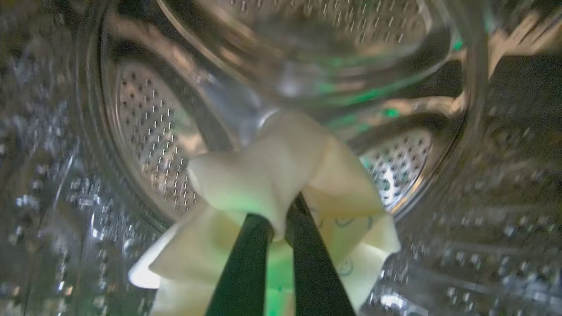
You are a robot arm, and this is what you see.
<question>the depth at the point at 407,78? Tell me briefly.</question>
<answer>252 mm.</answer>
<question>What depth does the camera see the point at 397,111 at? Tell me briefly.</question>
<answer>Approximately 264 mm.</answer>
<question>Give me the depth of the point at 386,181. Tell me briefly.</question>
<answer>Around 285 mm.</answer>
<question>How far back from the lens is the point at 364,144? Answer in a sentence.</question>
<answer>The point at 364,144 sits about 273 mm away.</answer>
<question>Range to the point at 403,100? Answer in a sentence.</question>
<answer>Its depth is about 260 mm.</answer>
